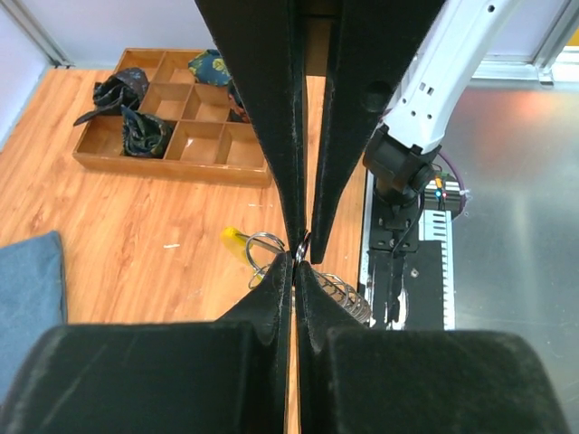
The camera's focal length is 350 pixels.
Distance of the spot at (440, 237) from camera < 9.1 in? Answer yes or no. no
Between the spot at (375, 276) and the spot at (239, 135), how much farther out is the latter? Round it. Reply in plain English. The depth of the spot at (239, 135) exceeds that of the spot at (375, 276) by 4 in.
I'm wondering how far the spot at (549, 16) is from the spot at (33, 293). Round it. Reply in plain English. A string stretched from the spot at (33, 293) to the spot at (549, 16) would measure 37 in.
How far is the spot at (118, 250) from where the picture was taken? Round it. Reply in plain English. The distance between the camera and the spot at (118, 250) comes out to 22 in.
